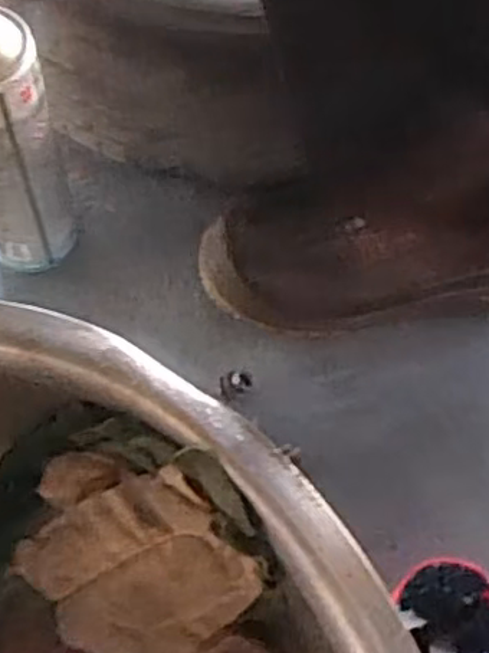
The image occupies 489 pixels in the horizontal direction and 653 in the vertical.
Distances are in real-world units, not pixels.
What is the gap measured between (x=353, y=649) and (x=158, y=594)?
112 mm

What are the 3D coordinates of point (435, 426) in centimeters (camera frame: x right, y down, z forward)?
(13.2, 6.9, 60.2)

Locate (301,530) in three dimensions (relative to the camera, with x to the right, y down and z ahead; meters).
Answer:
(0.027, 0.096, 0.413)

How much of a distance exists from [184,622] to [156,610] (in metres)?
0.016

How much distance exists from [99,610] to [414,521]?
218 millimetres

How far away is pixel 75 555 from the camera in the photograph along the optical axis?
454 mm

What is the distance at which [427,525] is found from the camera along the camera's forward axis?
0.566 meters

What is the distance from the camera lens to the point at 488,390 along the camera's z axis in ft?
2.024

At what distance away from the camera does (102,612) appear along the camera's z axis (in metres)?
0.454

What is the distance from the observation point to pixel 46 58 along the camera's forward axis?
567 mm

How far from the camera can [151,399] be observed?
0.437 metres

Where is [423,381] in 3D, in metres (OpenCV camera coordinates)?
(0.127, 0.039, 0.615)

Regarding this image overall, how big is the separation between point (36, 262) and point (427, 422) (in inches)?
12.25

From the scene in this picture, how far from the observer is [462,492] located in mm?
580

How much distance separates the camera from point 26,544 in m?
0.463

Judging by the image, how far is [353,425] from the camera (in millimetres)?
596
